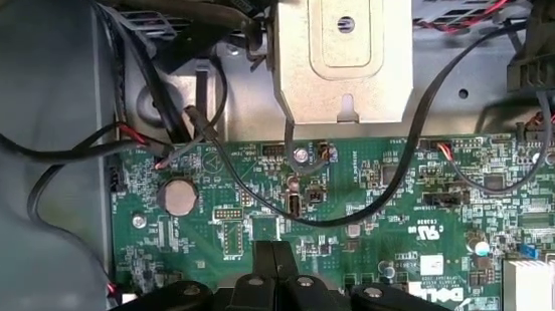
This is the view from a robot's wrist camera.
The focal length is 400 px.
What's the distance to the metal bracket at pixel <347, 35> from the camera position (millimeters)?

142 millimeters.

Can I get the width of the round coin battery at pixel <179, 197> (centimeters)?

2.2 centimeters.

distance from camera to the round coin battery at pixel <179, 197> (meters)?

0.224 meters.

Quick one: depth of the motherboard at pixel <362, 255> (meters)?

0.229 meters.

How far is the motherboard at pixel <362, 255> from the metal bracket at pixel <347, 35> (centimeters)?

13.8 centimeters.

